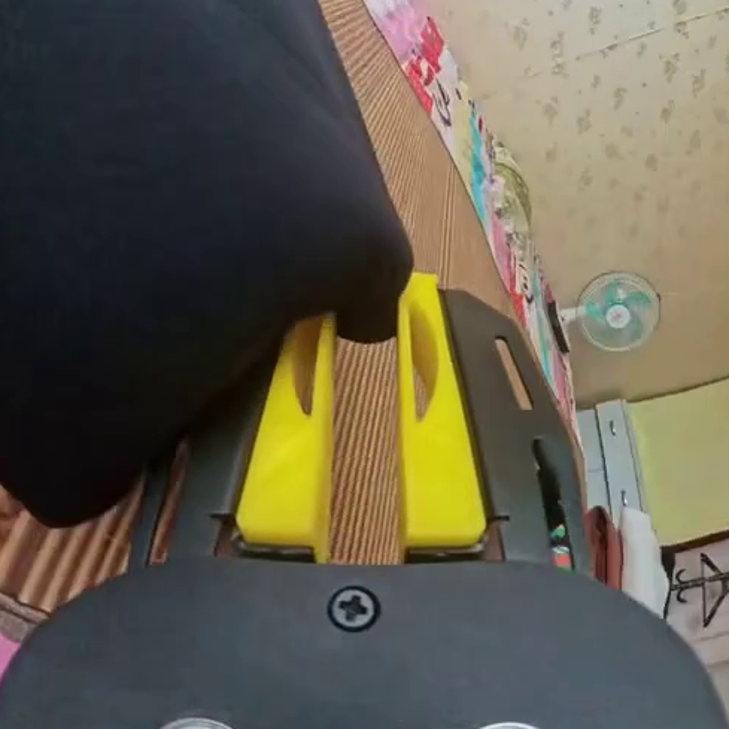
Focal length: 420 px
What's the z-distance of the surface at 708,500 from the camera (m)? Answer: 1.930 meters
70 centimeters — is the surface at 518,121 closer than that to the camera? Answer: No
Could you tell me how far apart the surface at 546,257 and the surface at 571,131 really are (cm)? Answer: 62.0 centimeters
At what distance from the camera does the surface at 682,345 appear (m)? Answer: 2.071 meters
